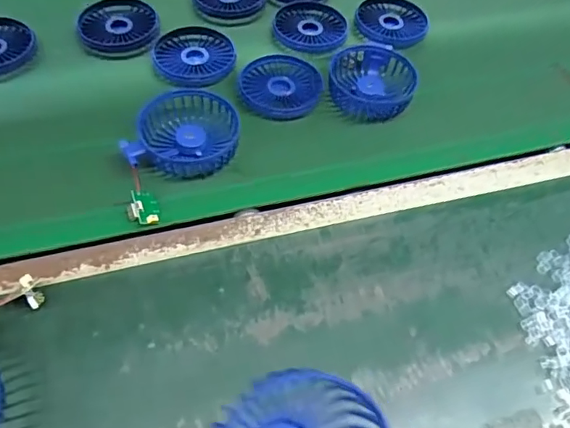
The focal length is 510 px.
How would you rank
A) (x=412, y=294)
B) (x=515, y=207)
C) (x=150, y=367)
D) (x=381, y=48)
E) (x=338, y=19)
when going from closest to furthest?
(x=150, y=367), (x=412, y=294), (x=515, y=207), (x=381, y=48), (x=338, y=19)

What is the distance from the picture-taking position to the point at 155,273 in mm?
389

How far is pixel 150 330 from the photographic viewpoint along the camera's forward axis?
36.2cm

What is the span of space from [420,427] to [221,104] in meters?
0.311

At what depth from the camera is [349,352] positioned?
367mm

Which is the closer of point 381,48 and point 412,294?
point 412,294

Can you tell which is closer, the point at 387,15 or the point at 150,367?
the point at 150,367

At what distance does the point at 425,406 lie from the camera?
0.350 metres

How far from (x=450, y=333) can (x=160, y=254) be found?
230mm

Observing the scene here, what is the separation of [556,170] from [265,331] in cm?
32.1

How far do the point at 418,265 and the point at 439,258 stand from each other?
19 mm

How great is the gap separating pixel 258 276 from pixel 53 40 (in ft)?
1.152

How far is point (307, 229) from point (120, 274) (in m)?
0.151

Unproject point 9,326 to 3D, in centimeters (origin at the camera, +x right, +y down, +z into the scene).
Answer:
(-19.0, 7.8, 35.4)

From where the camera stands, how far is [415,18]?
61.3 cm

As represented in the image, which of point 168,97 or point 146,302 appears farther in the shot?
point 168,97

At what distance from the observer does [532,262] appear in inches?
16.60

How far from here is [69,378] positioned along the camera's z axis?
337mm

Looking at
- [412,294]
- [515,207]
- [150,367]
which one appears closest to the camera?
[150,367]

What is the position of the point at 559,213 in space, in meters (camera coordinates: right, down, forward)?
(0.244, 0.000, 0.454)

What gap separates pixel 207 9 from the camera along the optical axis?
588 millimetres

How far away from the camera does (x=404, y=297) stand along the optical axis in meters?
0.395

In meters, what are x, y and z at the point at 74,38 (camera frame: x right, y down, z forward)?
(-0.223, -0.186, 0.542)
